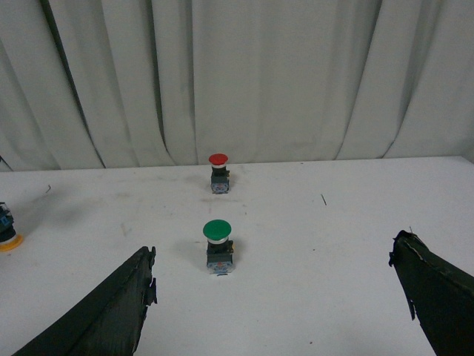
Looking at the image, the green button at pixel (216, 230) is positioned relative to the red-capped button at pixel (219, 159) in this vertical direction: down.
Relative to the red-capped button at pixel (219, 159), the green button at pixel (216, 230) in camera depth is closer.
